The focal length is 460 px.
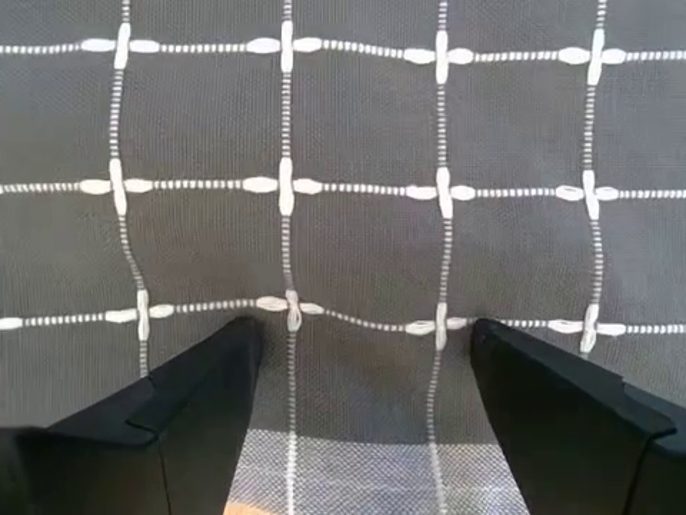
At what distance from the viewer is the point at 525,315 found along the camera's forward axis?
11.0 centimetres

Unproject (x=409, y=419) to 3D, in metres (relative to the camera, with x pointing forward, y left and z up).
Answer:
(0.111, -0.016, -0.039)

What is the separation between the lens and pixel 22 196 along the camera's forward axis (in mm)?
94

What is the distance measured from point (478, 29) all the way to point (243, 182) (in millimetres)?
59

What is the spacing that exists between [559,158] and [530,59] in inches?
0.87

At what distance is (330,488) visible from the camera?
111 mm

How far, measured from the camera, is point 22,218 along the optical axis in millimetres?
95

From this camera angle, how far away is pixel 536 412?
0.081 metres

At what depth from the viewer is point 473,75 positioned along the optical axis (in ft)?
0.333

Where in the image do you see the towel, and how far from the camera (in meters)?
(363, 129), 0.100 meters

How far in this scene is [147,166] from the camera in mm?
96

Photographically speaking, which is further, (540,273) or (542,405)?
(540,273)

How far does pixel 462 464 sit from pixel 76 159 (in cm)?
11.2

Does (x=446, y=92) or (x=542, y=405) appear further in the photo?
(x=446, y=92)

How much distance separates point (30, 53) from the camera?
0.091 meters

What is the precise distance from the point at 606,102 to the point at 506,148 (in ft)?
0.078

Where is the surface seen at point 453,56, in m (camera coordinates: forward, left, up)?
(0.101, -0.023, 0.043)
